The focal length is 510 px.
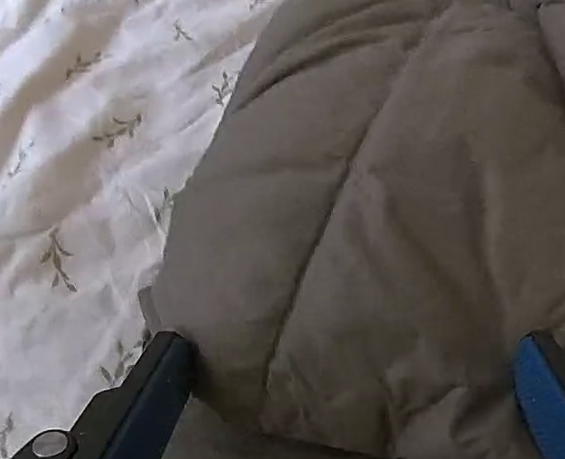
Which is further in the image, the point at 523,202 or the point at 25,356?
the point at 25,356

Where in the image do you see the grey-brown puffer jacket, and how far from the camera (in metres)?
[440, 189], 0.122 metres

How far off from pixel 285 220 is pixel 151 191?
91 millimetres

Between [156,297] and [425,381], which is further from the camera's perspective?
[156,297]

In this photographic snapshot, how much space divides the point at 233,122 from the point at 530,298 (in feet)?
0.322

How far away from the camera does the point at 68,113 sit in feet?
0.711

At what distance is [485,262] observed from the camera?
110 mm

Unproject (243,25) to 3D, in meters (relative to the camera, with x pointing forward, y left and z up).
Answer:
(0.259, 0.023, 0.109)

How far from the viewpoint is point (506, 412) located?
0.320 feet

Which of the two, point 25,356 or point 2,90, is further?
point 2,90

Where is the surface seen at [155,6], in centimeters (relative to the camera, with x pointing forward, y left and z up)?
(26.2, 7.5, 12.4)

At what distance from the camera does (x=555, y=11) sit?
0.492 feet

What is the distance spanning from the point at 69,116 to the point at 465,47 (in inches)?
6.75

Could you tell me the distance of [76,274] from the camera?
17.8 cm

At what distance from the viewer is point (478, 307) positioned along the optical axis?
107mm

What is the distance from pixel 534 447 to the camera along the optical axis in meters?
0.094

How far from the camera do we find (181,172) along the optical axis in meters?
0.206

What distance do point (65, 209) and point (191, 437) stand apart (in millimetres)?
112
